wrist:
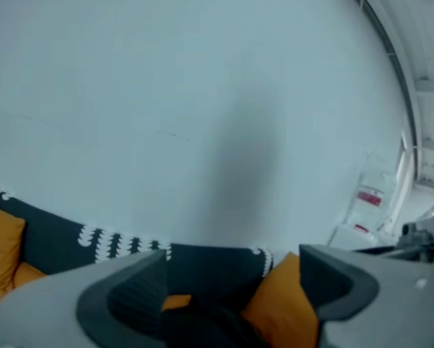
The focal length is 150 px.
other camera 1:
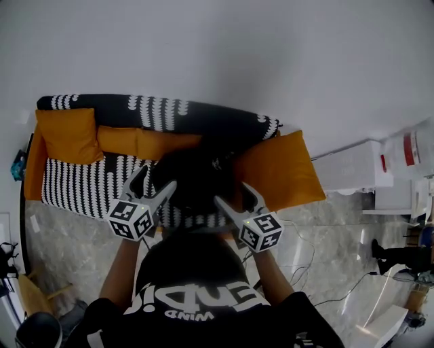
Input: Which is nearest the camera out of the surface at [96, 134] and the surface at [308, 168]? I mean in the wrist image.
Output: The surface at [96, 134] sits closer.
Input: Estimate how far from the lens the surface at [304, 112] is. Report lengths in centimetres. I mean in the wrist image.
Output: Approximately 56.4 centimeters.
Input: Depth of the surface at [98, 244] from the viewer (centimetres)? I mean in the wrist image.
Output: Roughly 38.1 centimeters.
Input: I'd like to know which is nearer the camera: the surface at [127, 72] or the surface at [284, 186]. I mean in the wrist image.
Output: Pretty sure it's the surface at [127, 72].
